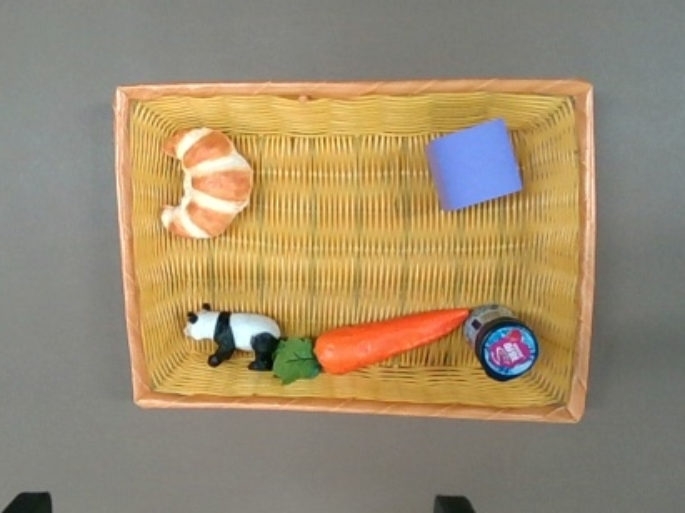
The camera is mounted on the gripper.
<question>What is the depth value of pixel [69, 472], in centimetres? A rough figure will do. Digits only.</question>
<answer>64</answer>
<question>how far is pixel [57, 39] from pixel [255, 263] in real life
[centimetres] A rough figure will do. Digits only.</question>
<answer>29</answer>
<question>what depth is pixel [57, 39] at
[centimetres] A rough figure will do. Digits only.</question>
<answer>60</answer>
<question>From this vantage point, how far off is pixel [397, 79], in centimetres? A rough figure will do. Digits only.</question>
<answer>60</answer>
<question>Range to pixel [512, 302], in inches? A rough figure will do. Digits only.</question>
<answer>24</answer>
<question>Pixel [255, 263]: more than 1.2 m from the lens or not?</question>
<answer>no</answer>
